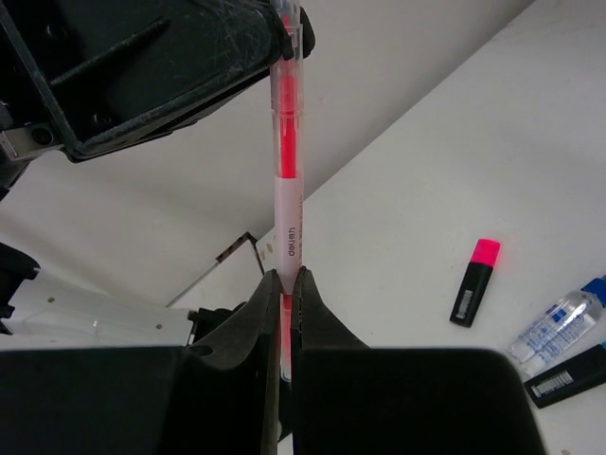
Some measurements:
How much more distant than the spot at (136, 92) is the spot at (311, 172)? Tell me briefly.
Close to 619 mm.
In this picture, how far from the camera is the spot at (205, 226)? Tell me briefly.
Looks like 747 mm.
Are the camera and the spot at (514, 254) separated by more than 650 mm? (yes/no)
No
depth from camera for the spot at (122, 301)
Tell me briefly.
That's 438 mm.
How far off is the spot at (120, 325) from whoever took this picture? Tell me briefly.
423 mm, roughly.
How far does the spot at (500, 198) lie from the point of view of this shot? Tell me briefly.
465 mm or so.
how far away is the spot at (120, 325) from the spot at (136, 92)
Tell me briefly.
Best guess: 368 mm.
